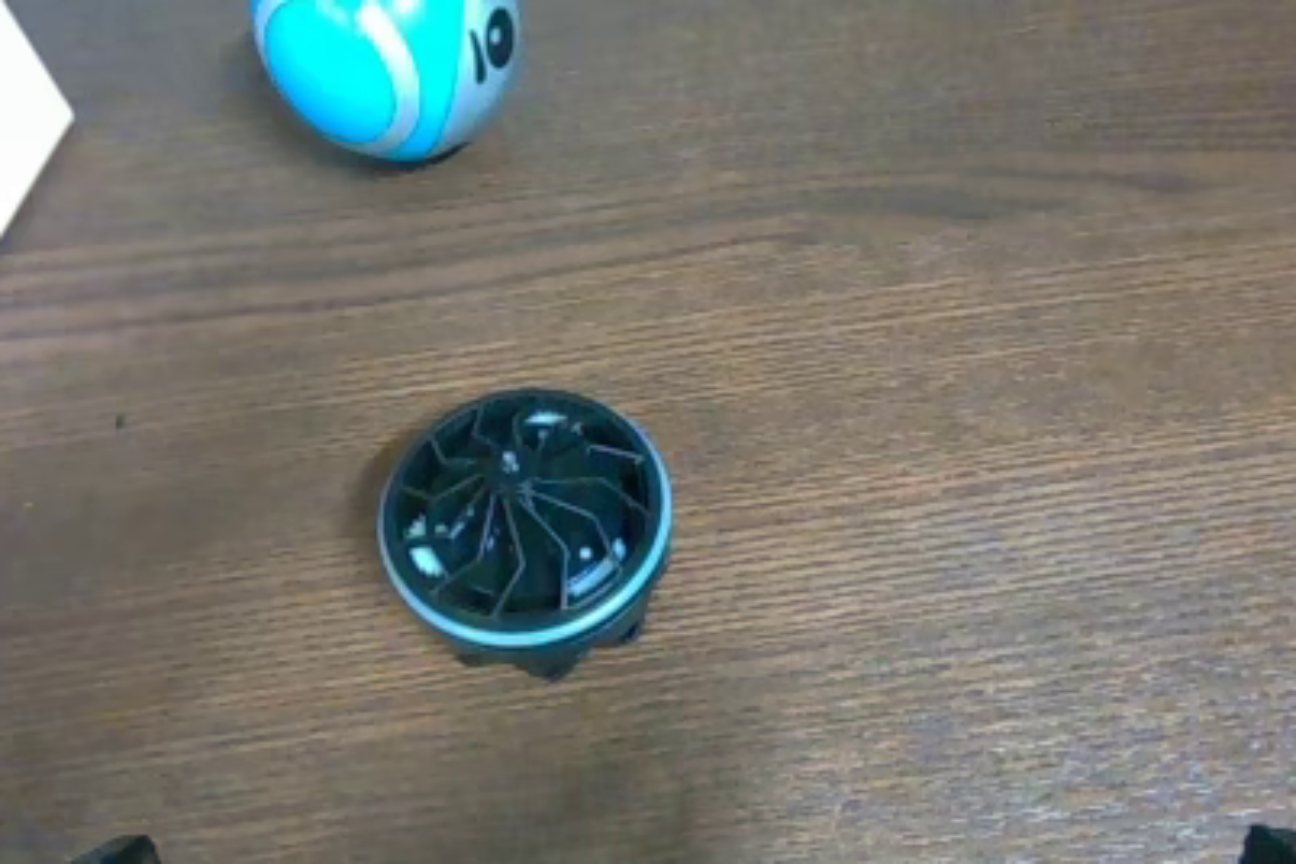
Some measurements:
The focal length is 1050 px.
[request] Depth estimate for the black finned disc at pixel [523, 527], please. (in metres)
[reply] 0.185 metres
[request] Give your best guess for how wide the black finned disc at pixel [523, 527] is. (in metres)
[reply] 0.051 metres
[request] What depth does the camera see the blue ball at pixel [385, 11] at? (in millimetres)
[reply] 219 millimetres
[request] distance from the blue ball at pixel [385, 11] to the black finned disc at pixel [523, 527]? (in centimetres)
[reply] 11.8 centimetres
